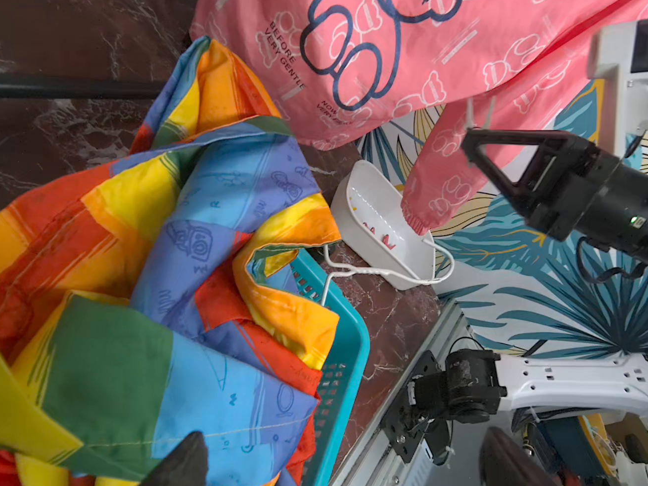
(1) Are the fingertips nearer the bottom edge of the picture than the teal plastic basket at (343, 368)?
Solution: yes
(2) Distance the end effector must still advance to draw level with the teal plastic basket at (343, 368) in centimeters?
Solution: 21.3 centimeters
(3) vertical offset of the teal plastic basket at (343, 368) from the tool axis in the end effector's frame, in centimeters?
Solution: 18.7 centimeters down
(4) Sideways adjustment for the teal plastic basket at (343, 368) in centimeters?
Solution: 0.1 centimeters to the left
